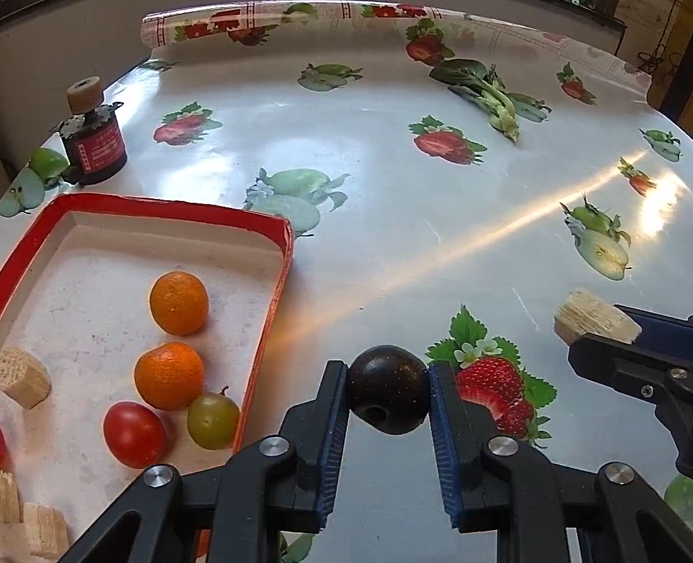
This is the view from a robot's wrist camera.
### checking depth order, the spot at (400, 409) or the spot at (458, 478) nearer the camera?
It's the spot at (458, 478).

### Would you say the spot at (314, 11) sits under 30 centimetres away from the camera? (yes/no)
no

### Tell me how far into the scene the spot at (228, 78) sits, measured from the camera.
Its depth is about 43.7 centimetres.

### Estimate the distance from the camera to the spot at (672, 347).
The spot at (672, 347) sits about 12.6 centimetres away.

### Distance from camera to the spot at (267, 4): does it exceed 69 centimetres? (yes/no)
no

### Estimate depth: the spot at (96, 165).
28.9 centimetres from the camera.

